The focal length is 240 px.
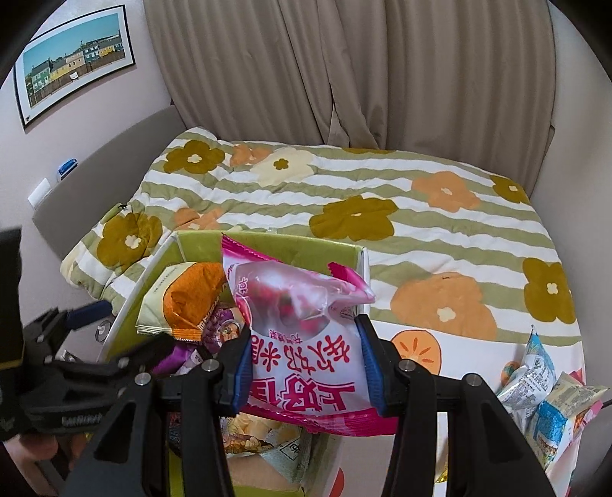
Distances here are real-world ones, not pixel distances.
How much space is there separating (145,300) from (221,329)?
81 millimetres

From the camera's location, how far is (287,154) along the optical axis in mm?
914

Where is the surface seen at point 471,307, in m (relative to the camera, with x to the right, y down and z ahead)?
(0.389, 0.110, 0.442)

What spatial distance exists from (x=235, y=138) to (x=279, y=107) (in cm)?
33.8

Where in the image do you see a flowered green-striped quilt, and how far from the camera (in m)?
(344, 191), 0.769 m

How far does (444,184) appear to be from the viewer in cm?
72.6

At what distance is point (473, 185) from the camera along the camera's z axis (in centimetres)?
71.5

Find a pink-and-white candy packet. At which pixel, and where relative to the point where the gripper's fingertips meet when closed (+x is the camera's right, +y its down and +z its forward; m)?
(298, 306), offset (-0.004, -0.016, -0.025)

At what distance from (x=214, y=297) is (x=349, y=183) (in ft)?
2.341

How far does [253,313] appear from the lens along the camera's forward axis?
10.8cm

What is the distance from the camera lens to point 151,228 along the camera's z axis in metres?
0.703

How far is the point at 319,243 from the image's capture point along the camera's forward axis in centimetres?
22.9

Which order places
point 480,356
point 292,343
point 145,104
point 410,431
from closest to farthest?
point 410,431 < point 292,343 < point 480,356 < point 145,104

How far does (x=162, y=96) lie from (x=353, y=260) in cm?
144.9

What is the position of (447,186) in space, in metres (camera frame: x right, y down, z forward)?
(0.523, -0.274, 0.721)

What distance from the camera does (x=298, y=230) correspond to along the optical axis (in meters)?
0.659

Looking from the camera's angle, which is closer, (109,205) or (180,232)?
(180,232)

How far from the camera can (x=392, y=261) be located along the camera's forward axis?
54.7cm

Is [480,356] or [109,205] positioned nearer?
[480,356]
